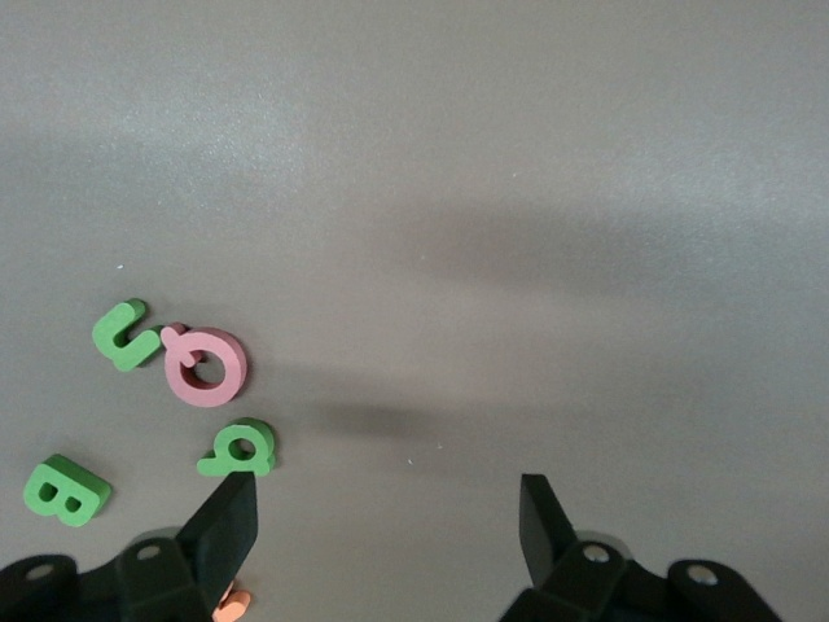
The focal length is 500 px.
Let's figure out how wide the small green letter near (61, 489) is. Report lengths in cm. roughly 3.3 centimeters
